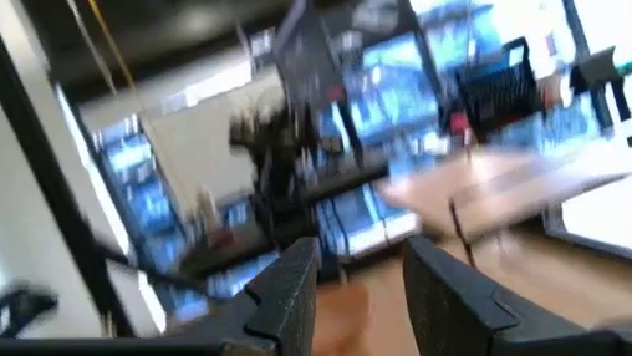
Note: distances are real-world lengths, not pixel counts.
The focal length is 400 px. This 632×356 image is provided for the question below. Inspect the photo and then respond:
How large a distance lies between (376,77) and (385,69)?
3.73 inches

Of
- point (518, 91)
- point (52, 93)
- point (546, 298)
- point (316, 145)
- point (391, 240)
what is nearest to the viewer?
point (546, 298)

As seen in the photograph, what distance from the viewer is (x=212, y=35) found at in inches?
117.90

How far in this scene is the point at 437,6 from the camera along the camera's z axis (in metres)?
3.071

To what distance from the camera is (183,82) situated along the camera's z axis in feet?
9.912

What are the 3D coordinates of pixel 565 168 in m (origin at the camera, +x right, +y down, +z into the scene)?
(0.253, -0.009, 0.403)

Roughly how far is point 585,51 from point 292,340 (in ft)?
11.914

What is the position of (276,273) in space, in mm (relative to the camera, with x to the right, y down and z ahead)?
(-8, 19, 81)

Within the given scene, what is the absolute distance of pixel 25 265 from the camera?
1842 millimetres

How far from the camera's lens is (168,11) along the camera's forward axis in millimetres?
2953

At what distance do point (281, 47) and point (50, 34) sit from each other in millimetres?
2507

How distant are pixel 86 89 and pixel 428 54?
2588 millimetres

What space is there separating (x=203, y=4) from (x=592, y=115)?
9.287 feet

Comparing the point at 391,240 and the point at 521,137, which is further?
the point at 521,137

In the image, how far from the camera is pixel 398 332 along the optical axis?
0.510 meters

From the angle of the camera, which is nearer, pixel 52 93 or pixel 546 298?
pixel 546 298

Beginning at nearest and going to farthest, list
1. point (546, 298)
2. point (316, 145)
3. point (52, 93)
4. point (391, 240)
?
1. point (546, 298)
2. point (316, 145)
3. point (391, 240)
4. point (52, 93)

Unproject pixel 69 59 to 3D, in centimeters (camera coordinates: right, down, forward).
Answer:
(-179.5, -86.3, 294.6)

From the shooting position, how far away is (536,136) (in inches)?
106.17

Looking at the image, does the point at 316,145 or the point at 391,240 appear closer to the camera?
the point at 316,145

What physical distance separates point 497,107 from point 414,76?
79.7cm

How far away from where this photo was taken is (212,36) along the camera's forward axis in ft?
9.828

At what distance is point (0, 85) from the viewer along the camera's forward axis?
2.105 ft
